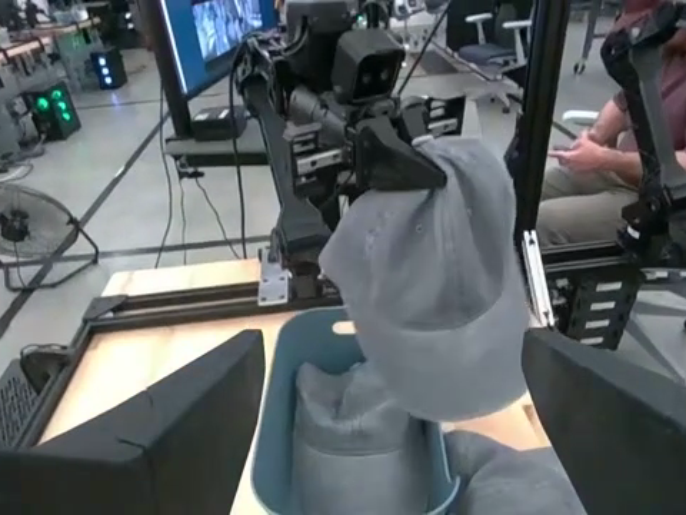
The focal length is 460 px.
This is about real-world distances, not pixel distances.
direct distance the point at [450, 183]–the point at [495, 325]	0.11 meters
camera depth of the point at [95, 146]	4.50 meters
depth reading for the point at [495, 325]	0.35 meters
3D distance between the point at [129, 434] and the point at [95, 146]	5.15 meters
greater camera distance (the point at [129, 434], the point at [368, 282])	The point at [368, 282]
Euclidean the point at [259, 283]–the point at [368, 282]	0.49 meters
depth reading for the point at [252, 233]	2.82 meters
the point at [450, 183] distance from lens	0.34 meters
